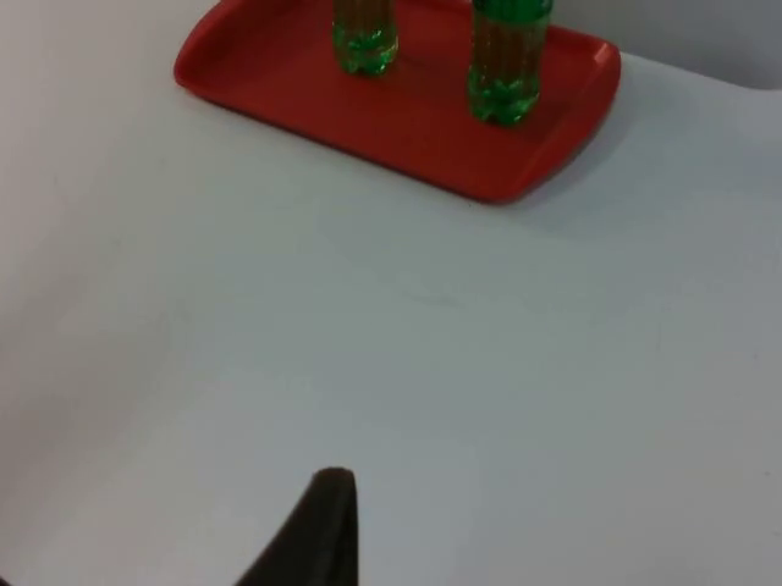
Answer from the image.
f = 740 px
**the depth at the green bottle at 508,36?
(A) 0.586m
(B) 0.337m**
A

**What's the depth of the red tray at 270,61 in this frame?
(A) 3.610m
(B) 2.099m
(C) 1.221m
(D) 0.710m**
D

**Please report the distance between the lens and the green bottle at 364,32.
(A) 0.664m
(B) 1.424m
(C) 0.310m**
A

